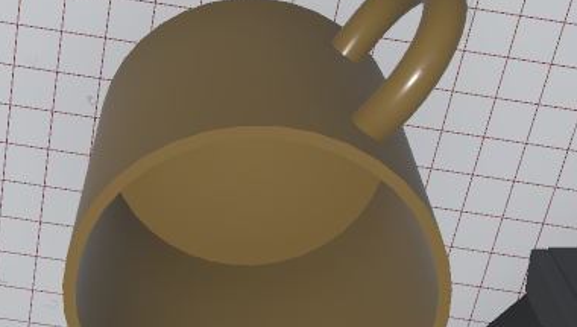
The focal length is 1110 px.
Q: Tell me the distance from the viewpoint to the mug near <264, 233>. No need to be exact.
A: 35 cm
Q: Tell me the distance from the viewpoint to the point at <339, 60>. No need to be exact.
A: 29 cm
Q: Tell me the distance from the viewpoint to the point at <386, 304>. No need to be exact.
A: 30 cm
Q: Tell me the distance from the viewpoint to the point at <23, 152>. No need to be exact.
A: 33 cm
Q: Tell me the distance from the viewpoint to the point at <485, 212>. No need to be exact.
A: 35 cm
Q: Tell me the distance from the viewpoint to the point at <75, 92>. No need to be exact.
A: 33 cm
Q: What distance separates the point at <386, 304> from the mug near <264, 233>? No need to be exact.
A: 6 cm
